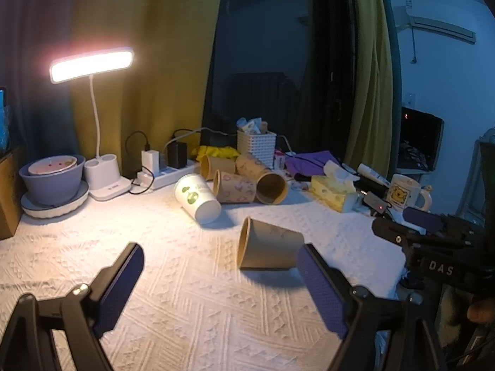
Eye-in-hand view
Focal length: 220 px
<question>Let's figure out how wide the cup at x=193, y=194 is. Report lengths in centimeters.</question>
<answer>5.9 centimeters</answer>
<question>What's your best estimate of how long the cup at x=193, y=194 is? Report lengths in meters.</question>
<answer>0.101 meters</answer>
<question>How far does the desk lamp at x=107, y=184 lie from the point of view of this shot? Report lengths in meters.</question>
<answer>0.471 meters</answer>
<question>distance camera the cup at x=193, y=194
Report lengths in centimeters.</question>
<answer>38.1 centimeters</answer>
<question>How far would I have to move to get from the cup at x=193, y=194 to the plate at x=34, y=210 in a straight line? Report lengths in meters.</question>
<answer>0.330 meters</answer>
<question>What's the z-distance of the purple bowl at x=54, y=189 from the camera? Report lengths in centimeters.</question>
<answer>33.5 centimeters</answer>
